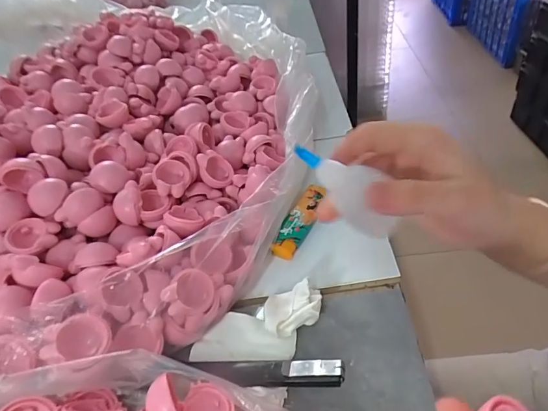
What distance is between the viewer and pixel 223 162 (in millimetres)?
342

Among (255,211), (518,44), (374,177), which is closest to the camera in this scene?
(374,177)

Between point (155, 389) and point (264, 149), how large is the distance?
215mm

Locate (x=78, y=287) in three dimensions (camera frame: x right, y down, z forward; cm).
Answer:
(-12.7, 5.3, 26.0)

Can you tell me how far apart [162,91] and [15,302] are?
240mm

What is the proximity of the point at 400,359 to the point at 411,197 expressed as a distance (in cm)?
10.5

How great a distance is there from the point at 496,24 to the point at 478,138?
0.79m

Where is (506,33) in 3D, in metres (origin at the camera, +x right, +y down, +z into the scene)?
(1.218, -0.898, 1.998)

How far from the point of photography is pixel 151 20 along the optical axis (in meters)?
0.49

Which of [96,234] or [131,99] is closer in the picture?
[96,234]

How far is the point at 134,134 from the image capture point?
36.3cm

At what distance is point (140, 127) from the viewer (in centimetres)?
36.1

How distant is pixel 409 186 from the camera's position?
21.5cm

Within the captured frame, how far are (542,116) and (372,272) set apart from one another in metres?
1.61

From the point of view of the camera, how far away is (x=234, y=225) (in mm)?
275

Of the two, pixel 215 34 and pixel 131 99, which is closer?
pixel 131 99

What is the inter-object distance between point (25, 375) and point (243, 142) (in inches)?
9.45

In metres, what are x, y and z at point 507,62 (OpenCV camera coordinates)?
(1.244, -0.762, 2.028)

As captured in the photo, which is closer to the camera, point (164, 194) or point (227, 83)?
point (164, 194)

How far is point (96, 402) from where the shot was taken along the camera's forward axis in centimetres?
23.0

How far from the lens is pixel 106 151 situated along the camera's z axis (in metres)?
0.34

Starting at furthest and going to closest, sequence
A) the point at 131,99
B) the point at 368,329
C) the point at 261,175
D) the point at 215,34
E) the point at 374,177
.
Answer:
1. the point at 215,34
2. the point at 131,99
3. the point at 261,175
4. the point at 368,329
5. the point at 374,177

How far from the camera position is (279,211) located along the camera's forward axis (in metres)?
0.31
